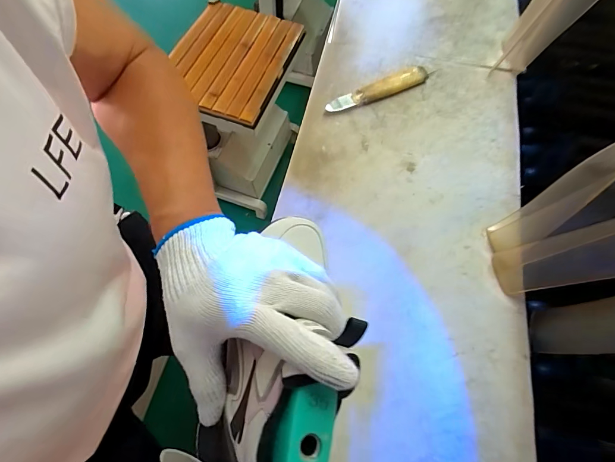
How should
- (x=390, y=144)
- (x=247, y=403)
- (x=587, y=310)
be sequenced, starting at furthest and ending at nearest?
(x=390, y=144) > (x=587, y=310) > (x=247, y=403)

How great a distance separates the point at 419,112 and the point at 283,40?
57.9 centimetres

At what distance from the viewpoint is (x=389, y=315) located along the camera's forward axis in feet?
1.24

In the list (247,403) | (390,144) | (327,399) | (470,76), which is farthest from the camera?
(470,76)

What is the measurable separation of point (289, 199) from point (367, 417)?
24.9 centimetres

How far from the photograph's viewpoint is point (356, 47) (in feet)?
1.78

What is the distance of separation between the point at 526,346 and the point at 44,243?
1.428 feet

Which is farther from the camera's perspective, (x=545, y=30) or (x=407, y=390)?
(x=545, y=30)

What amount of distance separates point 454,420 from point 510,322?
0.388 feet

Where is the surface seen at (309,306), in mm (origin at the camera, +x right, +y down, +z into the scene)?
(2, 56, 260)

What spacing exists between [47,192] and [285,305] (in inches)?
6.75

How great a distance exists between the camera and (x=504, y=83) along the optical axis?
1.747 feet

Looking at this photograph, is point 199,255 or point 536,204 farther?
point 536,204

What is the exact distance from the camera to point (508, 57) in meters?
0.53

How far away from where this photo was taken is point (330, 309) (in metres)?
0.26

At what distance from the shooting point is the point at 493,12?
617 millimetres

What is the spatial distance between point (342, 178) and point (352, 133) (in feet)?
0.24

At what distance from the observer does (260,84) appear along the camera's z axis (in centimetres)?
86.8

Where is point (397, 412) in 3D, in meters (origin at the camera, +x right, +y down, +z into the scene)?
(0.086, 0.175, 0.342)

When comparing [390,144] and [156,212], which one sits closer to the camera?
[156,212]

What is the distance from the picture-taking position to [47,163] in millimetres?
227

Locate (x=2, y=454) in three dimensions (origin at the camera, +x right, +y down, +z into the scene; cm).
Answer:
(-18.1, 13.2, 21.0)

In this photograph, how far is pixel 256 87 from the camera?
86.4 cm
